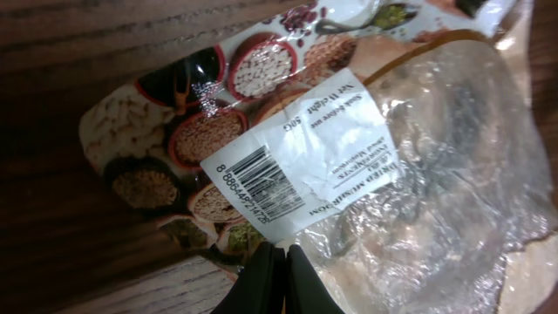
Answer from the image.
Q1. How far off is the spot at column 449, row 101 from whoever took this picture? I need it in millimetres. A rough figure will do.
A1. 127

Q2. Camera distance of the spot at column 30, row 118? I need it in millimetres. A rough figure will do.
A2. 69

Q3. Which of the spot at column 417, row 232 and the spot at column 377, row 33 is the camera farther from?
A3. spot at column 417, row 232

